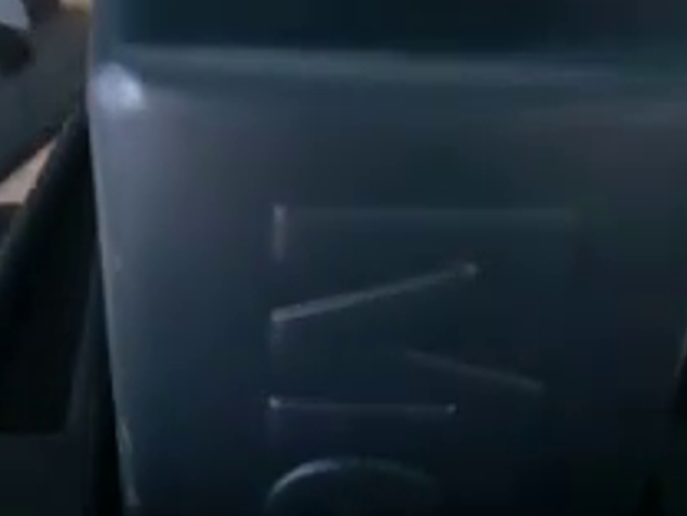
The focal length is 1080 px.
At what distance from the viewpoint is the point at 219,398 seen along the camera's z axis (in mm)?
68

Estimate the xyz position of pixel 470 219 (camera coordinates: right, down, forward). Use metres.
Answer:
(0.007, -0.002, 0.061)

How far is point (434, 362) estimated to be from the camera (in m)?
0.067

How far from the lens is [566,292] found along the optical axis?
0.212 ft

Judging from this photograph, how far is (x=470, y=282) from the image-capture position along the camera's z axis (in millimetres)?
64

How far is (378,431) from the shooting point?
7.0 cm

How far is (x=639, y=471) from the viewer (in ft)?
0.244

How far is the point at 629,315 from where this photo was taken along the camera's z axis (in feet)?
0.217

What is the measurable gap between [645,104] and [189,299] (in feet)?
0.090

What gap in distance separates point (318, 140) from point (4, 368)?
39 millimetres

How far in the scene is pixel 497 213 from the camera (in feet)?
0.200

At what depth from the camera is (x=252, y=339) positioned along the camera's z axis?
6.5 cm

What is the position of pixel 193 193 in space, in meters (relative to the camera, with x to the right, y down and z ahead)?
(-0.008, -0.003, 0.059)

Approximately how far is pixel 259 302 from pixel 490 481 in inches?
0.82

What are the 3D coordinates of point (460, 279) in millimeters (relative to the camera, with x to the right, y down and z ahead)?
(7, 1, 64)
